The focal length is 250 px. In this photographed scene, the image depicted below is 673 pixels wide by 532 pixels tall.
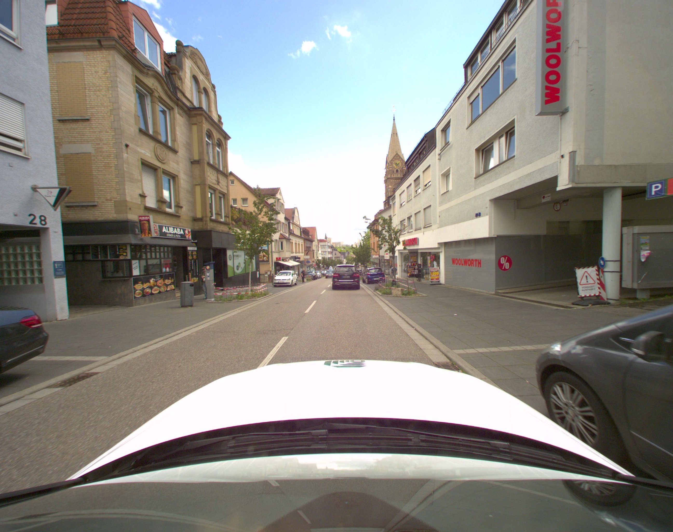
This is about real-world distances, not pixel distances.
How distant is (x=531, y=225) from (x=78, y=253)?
19141mm

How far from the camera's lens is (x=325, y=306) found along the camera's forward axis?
32.0 feet

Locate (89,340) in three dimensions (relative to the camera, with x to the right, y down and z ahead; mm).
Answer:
(-5842, 1742, 5856)

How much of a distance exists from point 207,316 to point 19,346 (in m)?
5.08

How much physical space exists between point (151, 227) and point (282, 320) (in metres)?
7.85

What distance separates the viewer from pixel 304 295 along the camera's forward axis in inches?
545

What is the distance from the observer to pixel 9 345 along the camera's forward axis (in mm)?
3421

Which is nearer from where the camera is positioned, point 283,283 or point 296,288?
point 296,288

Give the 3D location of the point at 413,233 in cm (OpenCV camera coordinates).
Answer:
(646, -272, 2261)

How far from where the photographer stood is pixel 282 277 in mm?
22469

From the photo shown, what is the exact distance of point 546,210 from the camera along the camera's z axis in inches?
439

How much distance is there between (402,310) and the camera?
8499mm

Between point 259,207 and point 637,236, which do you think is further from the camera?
point 259,207

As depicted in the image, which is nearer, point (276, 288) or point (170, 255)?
point (170, 255)

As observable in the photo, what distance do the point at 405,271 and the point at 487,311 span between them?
21.4m

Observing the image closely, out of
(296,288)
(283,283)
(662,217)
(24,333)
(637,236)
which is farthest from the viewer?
(283,283)

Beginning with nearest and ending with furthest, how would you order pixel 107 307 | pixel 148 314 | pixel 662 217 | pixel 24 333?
pixel 24 333 < pixel 148 314 < pixel 107 307 < pixel 662 217

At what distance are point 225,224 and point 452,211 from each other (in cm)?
1478

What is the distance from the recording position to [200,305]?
11120 mm

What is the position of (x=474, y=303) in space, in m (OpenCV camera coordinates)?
(4.71, 1.37, 8.90)

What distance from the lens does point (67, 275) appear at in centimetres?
814

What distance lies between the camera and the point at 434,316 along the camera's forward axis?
7237 mm

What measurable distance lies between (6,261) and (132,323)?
15.6ft
